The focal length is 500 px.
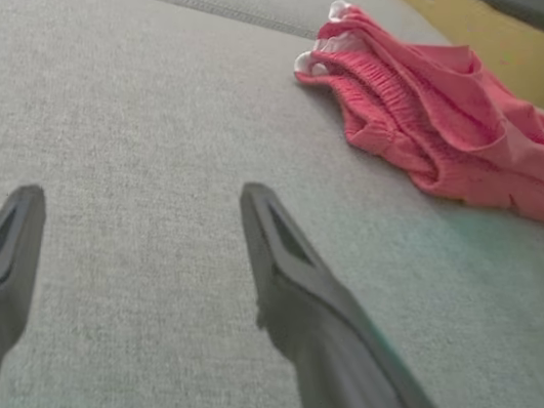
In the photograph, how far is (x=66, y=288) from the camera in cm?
15.9

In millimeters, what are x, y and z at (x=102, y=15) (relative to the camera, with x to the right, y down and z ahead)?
(-111, -127, 316)

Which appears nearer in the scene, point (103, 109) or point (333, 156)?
point (103, 109)

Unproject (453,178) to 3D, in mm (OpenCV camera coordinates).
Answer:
(91, -14, 291)

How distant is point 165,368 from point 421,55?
0.237 metres

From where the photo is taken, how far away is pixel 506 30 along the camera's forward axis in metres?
0.852

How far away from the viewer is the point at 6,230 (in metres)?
0.083

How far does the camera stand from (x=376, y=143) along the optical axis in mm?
299

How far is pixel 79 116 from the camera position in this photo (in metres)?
0.219

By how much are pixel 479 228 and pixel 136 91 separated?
198 mm

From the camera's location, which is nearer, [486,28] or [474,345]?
[474,345]

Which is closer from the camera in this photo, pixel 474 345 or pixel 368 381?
pixel 368 381

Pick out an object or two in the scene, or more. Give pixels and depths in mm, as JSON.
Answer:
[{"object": "red shorts", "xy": [467, 128], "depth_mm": 301}]

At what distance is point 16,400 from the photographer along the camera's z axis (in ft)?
0.430

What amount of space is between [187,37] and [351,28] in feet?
0.352

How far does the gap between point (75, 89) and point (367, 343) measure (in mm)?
206

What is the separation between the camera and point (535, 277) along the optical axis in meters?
0.295

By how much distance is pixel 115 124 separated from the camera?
22.6 centimetres
